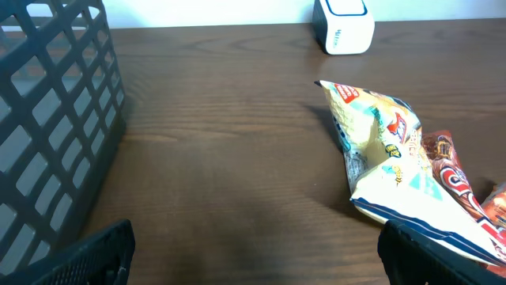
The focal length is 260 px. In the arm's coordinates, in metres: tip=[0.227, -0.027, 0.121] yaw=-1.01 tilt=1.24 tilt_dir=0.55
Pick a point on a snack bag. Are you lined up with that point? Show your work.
Snack bag: pixel (398, 193)
Spot straight below the gripper: below the picture
Error right in the picture ≈ 0.106 m
Error up in the picture ≈ 0.061 m
Picture right, in the arm's axes = (cos(yaw), sin(yaw)) = (cos(-1.01), sin(-1.01)) = (0.532, -0.847)
Picture up, in the arm's axes = (-sin(yaw), cos(yaw)) = (0.847, 0.532)
Move = error right × picture right + error up × picture up = 0.106 × (0.532, -0.847) + 0.061 × (0.847, 0.532) = (0.108, -0.057) m
Goal = tip + move = (0.227, -0.027) + (0.108, -0.057) = (0.335, -0.084) m
Length of the move = √(0.108² + (-0.057)²) = 0.122 m
Lined up (within 0.02 m)? 0.122 ≥ 0.02, so no
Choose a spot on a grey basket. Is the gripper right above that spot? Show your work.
Grey basket: pixel (80, 101)
Spot straight below the gripper: below the picture
Error right in the picture ≈ -0.143 m
Error up in the picture ≈ 0.130 m
Picture right, in the arm's axes = (cos(yaw), sin(yaw)) = (cos(-1.01), sin(-1.01)) = (0.532, -0.847)
Picture up, in the arm's axes = (-sin(yaw), cos(yaw)) = (0.847, 0.532)
Move = error right × picture right + error up × picture up = -0.143 × (0.532, -0.847) + 0.130 × (0.847, 0.532) = (0.034, 0.190) m
Goal = tip + move = (0.227, -0.027) + (0.034, 0.190) = (0.261, 0.163) m
Length of the move = √(0.034² + 0.190²) = 0.193 m
Lined up (within 0.02 m)? 0.193 ≥ 0.02, so no
